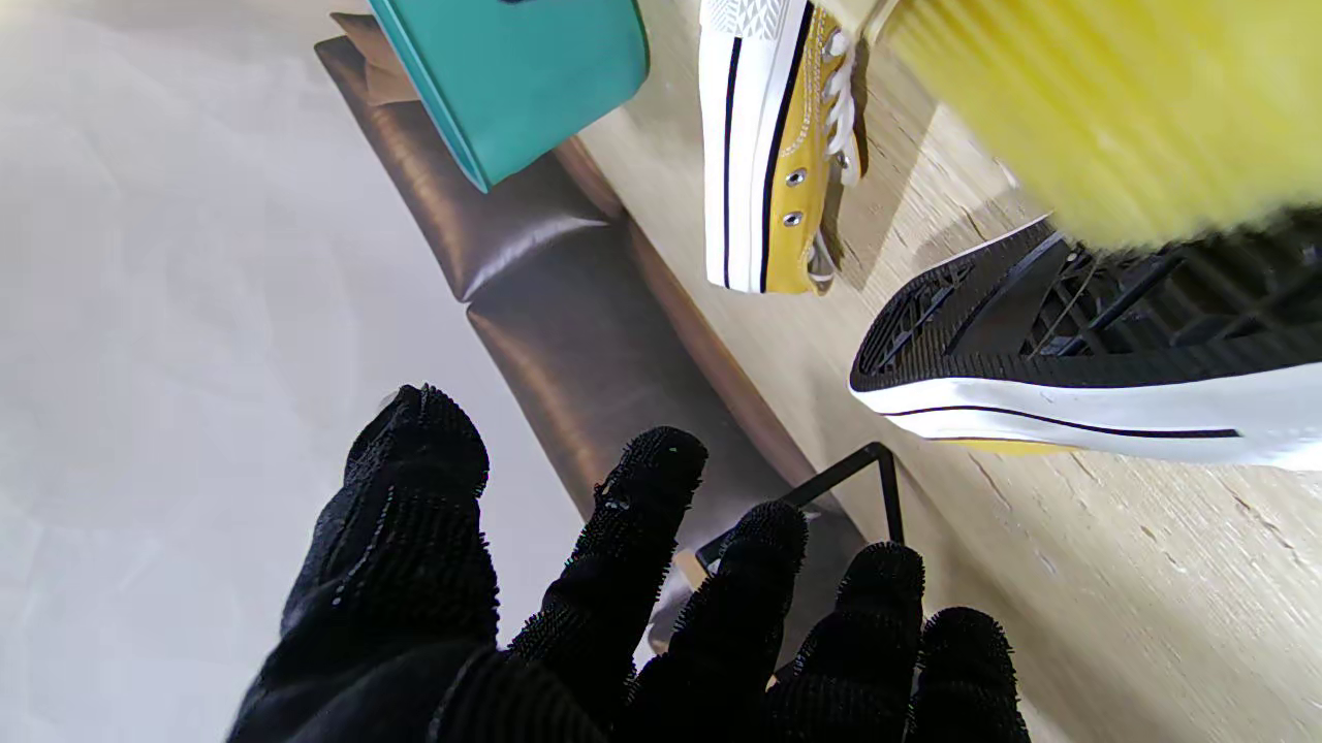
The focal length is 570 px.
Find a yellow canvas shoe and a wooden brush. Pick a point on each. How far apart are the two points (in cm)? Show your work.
Yellow canvas shoe: at (778, 47), depth ≈ 18.7 cm
Wooden brush: at (1140, 101), depth ≈ 7.5 cm
Offset across the image ≈ 7.9 cm
Depth offset = 18.7 - 7.5 = 11.2 cm
Straight-line distance = √(offset across the image² + depth offset²) = √(7.9² + 11.2²) = 13.7 cm
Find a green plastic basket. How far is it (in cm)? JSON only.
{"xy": [521, 68], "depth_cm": 36.2}
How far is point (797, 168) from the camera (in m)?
0.240
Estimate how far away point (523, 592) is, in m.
0.555
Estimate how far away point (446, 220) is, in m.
0.686
